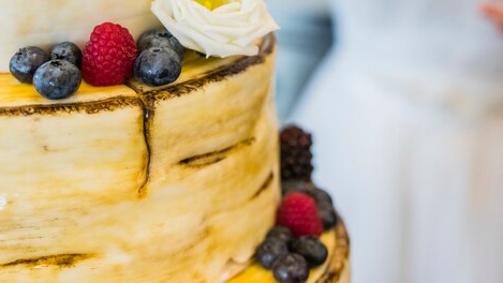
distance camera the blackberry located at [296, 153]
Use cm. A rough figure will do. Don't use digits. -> Fifty centimetres
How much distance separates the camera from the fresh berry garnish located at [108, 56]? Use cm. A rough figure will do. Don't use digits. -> Forty-one centimetres
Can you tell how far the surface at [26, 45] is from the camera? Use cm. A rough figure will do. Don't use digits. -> Forty-two centimetres
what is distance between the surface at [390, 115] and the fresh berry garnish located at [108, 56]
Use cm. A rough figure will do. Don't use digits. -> Thirty centimetres
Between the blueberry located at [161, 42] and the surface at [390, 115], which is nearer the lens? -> The blueberry located at [161, 42]
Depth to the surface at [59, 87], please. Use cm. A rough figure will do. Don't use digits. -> Forty centimetres
